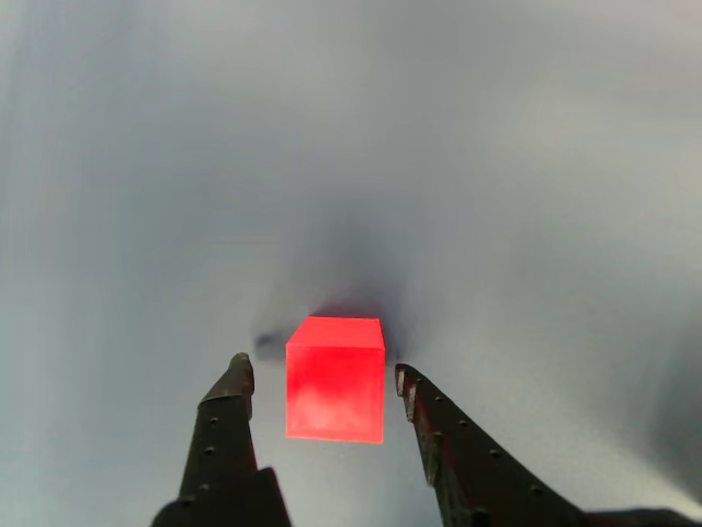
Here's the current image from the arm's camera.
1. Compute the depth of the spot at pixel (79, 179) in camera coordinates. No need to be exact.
15 cm.
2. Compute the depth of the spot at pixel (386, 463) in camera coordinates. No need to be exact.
15 cm.
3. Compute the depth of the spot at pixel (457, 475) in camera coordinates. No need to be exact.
7 cm.
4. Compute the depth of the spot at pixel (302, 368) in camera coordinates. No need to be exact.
11 cm.
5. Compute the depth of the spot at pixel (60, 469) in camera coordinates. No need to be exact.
16 cm.
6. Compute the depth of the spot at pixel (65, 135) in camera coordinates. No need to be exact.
14 cm.
